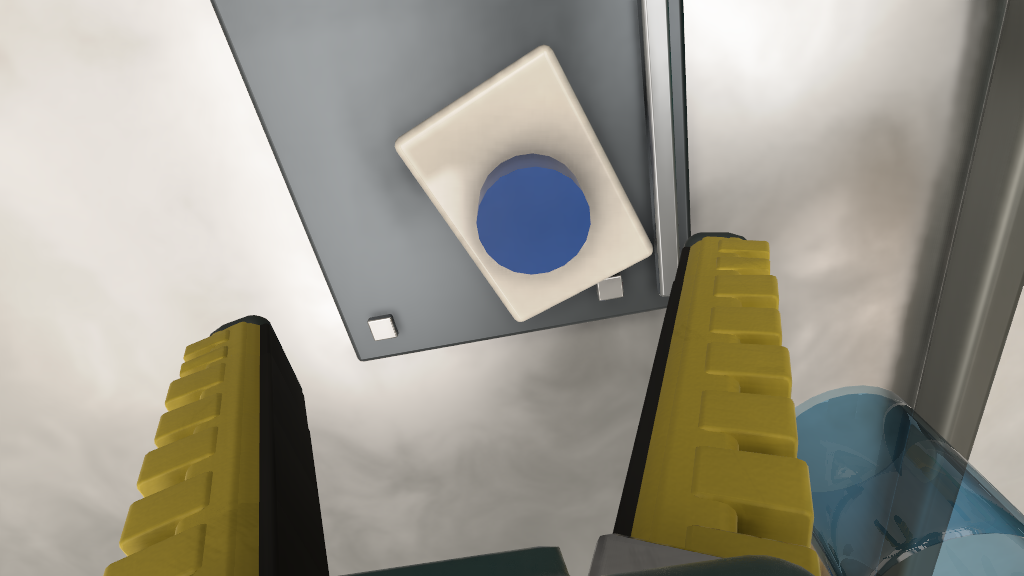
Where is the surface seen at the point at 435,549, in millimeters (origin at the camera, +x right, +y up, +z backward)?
(-51, -176, -348)

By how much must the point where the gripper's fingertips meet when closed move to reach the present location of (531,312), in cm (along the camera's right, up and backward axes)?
(1.8, -0.2, -10.1)

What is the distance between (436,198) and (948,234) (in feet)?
0.799

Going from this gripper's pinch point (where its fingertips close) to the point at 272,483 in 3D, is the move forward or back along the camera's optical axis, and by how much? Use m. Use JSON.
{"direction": "back", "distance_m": 0.057}

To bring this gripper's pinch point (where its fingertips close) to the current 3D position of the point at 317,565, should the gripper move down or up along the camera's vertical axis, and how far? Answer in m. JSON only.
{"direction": "down", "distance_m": 0.039}

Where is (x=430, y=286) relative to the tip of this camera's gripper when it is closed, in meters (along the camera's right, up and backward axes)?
(-0.030, 0.010, -0.103)

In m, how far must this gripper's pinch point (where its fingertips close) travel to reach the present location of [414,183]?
0.101

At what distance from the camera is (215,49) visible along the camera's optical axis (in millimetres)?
203

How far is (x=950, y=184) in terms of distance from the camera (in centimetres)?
23.6

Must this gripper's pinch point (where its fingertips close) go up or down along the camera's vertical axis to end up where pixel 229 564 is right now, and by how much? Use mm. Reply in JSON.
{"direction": "down", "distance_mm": 27}

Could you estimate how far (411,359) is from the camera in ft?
0.900

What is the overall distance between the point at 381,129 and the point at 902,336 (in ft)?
0.927

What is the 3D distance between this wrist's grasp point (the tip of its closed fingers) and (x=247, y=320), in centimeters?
6.0

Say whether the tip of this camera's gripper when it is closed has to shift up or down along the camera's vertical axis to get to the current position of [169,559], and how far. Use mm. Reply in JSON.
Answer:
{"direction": "down", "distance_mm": 28}

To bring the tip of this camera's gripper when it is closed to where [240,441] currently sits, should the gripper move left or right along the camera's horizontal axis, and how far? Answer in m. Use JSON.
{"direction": "left", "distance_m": 0.039}

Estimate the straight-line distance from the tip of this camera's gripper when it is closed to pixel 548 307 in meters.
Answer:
0.104

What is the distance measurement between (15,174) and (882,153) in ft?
1.238

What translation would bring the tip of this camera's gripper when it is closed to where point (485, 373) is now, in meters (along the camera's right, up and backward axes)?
(-0.006, -0.037, -0.140)

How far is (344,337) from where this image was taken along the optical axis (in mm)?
267

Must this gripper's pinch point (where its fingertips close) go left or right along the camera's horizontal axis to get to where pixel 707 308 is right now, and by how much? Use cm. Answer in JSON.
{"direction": "right", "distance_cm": 4.6}
